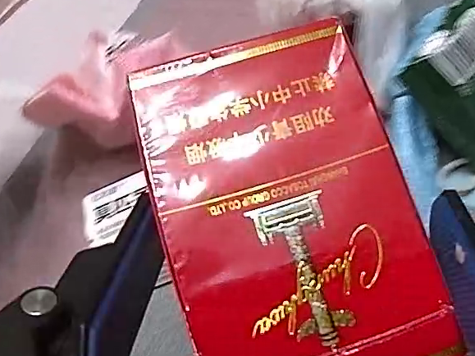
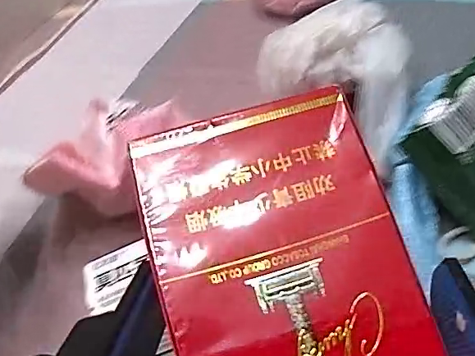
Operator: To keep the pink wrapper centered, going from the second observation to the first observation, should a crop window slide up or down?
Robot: up
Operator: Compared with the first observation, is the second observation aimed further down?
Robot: no
